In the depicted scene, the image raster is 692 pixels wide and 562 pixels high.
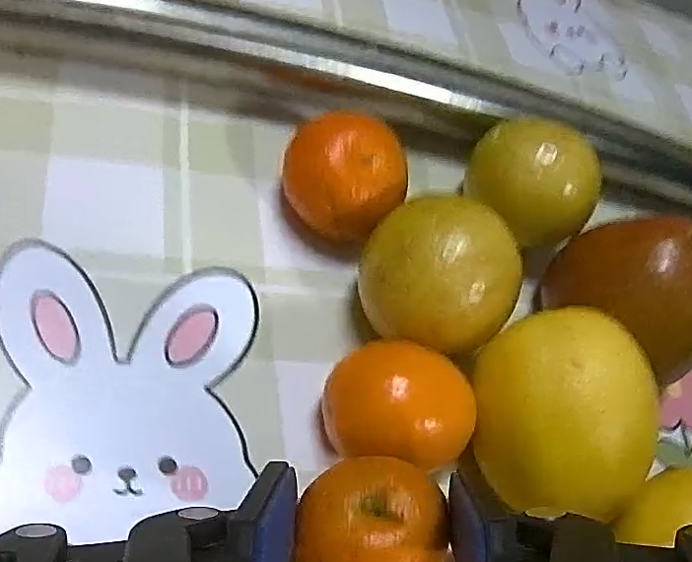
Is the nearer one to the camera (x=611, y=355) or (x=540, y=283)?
(x=611, y=355)

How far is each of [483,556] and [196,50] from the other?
0.572 ft

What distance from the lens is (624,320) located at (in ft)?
0.691

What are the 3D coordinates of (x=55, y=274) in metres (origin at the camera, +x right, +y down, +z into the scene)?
(-0.077, -0.002, 0.185)

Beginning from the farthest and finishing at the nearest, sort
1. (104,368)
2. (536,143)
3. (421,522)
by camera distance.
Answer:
(536,143), (104,368), (421,522)

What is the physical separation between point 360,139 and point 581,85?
179mm

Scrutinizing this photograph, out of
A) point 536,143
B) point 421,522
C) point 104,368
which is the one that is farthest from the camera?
point 536,143

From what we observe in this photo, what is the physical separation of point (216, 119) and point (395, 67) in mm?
63

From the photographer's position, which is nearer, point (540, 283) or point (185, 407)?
point (185, 407)

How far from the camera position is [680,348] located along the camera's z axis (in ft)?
0.697

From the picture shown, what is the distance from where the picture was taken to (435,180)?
0.850ft

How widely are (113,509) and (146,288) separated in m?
0.060

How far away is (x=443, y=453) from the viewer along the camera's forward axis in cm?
18.2

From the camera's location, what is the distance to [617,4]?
0.426 m

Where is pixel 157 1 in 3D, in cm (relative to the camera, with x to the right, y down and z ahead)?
(-5.9, -8.7, 21.3)

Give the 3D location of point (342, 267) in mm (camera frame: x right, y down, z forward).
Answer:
(-1, -4, 225)

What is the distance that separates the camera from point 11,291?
177 mm

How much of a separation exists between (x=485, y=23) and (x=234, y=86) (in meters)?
0.156

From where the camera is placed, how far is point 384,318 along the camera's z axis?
0.661 ft

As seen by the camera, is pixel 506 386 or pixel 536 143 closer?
pixel 506 386

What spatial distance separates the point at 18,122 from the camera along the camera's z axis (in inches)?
7.91

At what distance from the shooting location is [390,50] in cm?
24.4

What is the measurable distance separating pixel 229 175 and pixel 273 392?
0.070 metres
